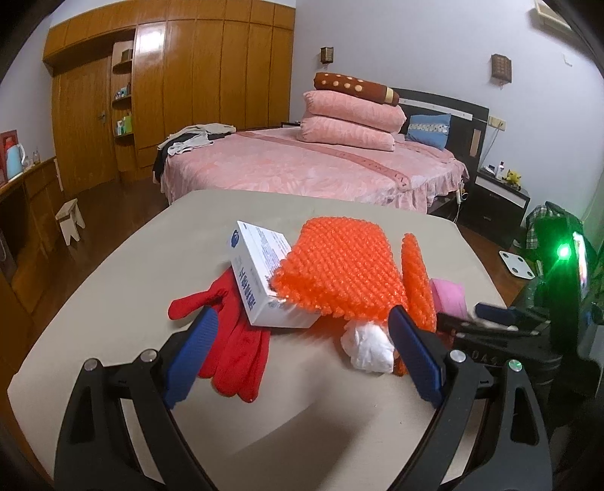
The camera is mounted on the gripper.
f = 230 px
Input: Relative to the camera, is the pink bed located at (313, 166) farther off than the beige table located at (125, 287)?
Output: Yep.
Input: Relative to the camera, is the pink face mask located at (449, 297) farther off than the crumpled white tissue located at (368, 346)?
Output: Yep.
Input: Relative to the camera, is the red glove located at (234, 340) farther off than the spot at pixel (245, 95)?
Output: Nope.
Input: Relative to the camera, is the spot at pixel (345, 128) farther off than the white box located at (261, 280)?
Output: Yep.
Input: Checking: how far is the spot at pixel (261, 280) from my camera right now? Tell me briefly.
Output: From where the picture was taken, the spot at pixel (261, 280) is about 15.4 cm away.
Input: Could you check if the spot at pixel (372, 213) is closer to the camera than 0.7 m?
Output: Yep.
